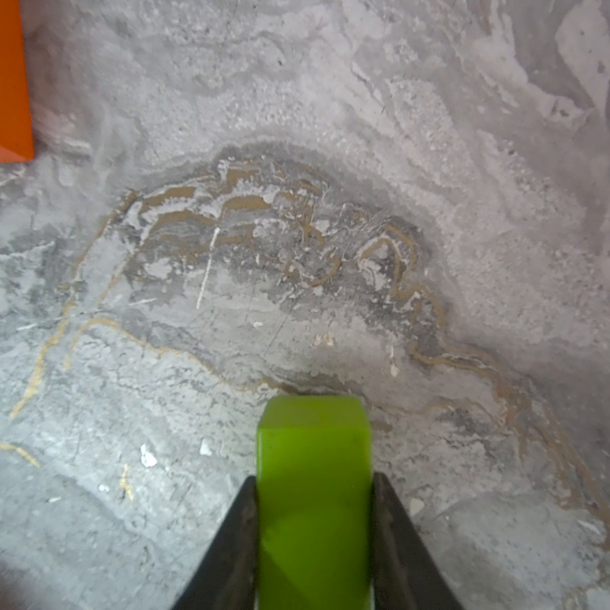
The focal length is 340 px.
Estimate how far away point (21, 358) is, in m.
0.113
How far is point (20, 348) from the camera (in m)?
0.113
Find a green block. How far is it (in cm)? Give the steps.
Pixel: (314, 430)
Endpoints: (258, 503), (369, 503)
Apparent span = 369 - 258 = 111 px
True span ≈ 2.7 cm
Depth = focal length · true span / apparent span = 340 · 2.7 / 111 = 8.3 cm
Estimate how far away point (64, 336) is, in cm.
11.4
